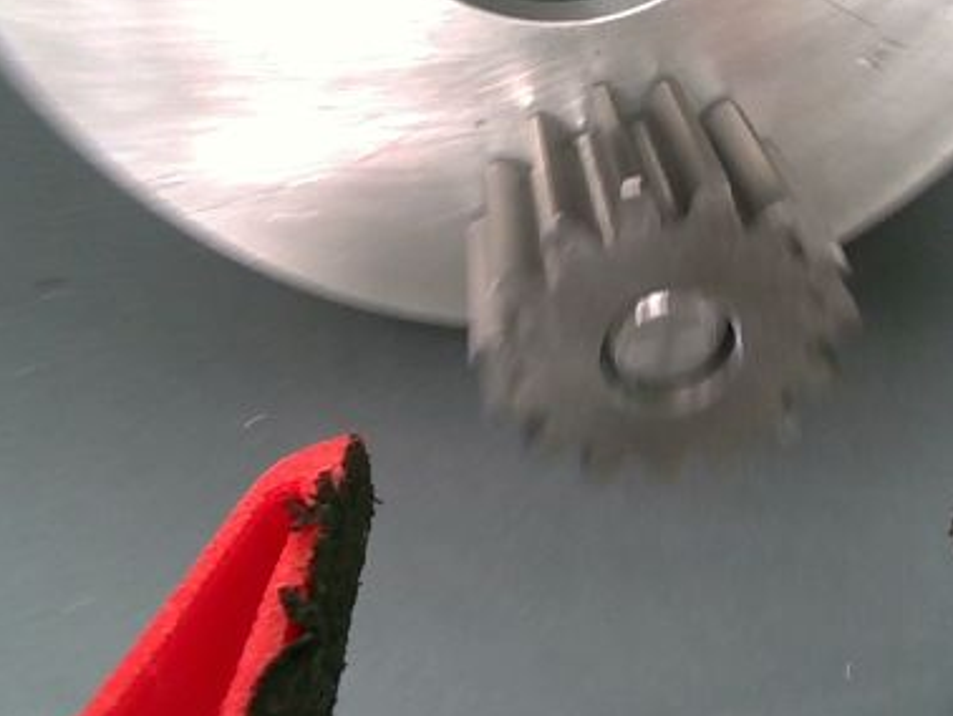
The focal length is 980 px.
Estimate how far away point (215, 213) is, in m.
0.120
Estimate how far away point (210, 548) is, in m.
0.081
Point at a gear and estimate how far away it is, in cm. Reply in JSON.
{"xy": [656, 306], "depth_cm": 9.8}
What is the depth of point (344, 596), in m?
0.084
